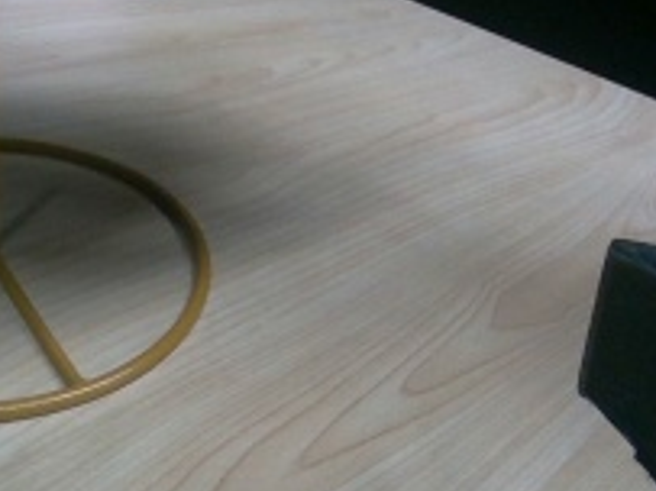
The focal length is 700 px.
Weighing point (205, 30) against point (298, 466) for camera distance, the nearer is point (298, 466).
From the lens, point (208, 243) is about 10.9 in away.
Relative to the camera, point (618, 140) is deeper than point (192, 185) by 6.9 in.
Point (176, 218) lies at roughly 11.2 in from the camera.
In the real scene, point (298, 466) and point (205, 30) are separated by 14.4 in, point to point.
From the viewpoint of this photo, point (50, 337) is 8.1 in away.
